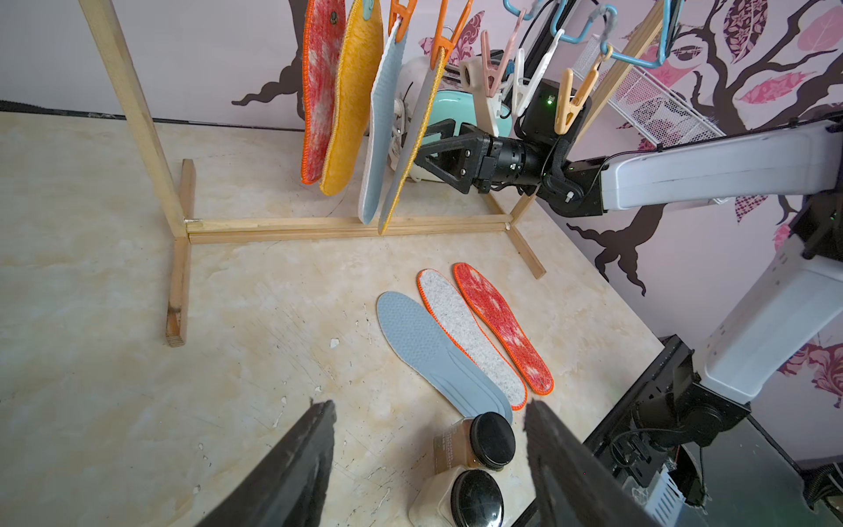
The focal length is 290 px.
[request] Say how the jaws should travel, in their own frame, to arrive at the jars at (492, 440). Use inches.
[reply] right: 2.5 inches, then down: 7.1 inches, then forward: 4.3 inches
